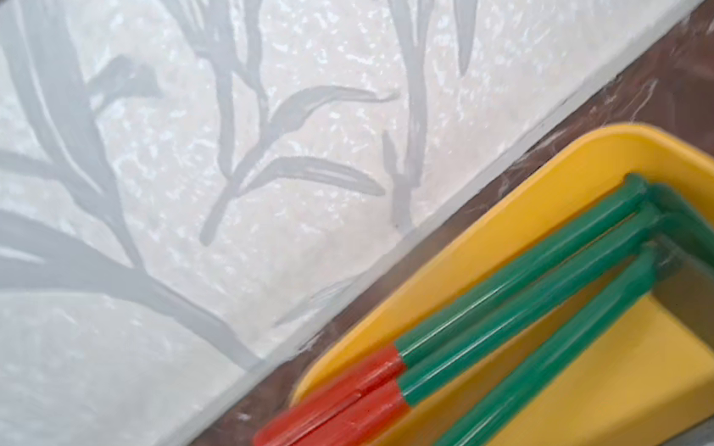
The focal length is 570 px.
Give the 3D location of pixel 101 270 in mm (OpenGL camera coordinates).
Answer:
(-204, -35, -514)

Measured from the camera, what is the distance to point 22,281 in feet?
1.632

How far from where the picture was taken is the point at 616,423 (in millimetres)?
366

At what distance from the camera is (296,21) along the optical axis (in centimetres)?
46.2

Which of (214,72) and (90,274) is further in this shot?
(90,274)

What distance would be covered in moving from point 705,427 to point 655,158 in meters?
0.188

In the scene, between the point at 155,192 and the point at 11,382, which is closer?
the point at 155,192

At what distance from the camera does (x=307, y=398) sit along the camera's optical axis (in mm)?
412

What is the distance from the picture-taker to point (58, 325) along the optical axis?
1.728 feet

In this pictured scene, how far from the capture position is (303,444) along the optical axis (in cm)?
39.0

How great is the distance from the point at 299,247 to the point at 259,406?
0.464ft

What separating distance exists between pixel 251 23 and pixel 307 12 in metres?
0.044

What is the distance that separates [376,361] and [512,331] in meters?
0.097

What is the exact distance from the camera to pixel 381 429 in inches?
15.28

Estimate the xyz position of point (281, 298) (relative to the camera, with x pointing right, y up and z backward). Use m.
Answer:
(-0.069, -0.069, -0.594)

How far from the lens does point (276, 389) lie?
558 millimetres

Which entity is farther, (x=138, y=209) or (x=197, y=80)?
(x=138, y=209)

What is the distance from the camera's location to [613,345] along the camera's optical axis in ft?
1.293

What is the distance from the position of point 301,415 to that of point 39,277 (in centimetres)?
24.6

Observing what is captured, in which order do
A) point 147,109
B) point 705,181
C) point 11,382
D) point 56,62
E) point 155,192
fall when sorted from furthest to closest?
point 11,382 → point 155,192 → point 147,109 → point 56,62 → point 705,181

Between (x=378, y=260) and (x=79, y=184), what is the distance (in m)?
0.276

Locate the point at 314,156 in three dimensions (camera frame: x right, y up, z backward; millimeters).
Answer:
(-34, 57, -527)

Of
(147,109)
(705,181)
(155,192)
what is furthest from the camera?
(155,192)
